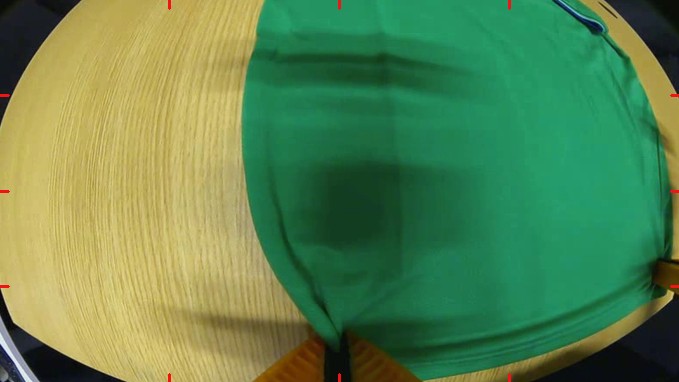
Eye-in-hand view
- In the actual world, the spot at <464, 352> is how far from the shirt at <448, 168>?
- 12.3 centimeters
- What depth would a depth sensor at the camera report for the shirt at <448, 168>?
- 13.3 centimeters
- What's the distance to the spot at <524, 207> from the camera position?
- 13.5 centimeters
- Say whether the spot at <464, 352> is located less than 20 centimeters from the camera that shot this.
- yes
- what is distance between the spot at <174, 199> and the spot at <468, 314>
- 17.9 centimeters
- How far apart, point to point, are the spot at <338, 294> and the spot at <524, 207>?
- 11.9 centimeters
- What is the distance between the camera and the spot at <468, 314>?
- 12.9 centimeters
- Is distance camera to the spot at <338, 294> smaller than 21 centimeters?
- yes
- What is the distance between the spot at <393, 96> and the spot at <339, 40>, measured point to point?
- 4.8 centimeters
